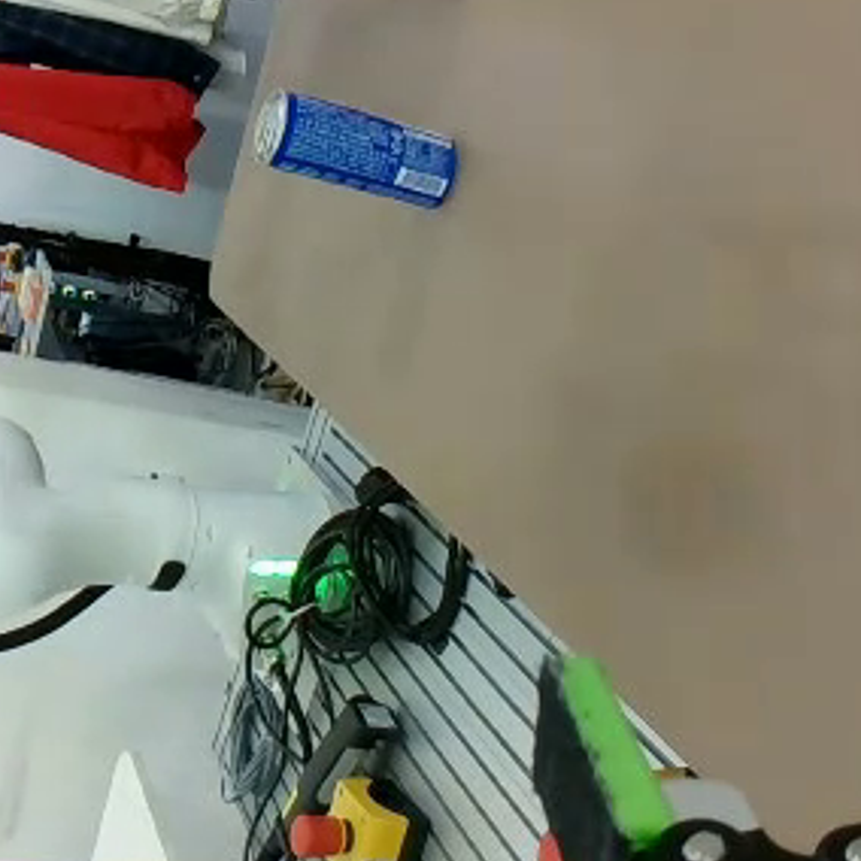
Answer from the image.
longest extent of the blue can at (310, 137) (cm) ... 13.6
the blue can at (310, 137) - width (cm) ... 5.1
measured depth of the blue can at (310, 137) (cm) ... 69.5
